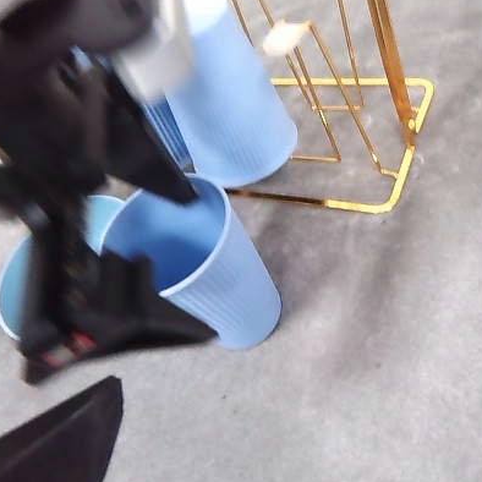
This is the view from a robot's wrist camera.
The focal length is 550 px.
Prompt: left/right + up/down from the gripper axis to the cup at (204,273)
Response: left 2.2in, then down 1.4in

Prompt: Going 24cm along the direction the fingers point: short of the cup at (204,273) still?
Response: no

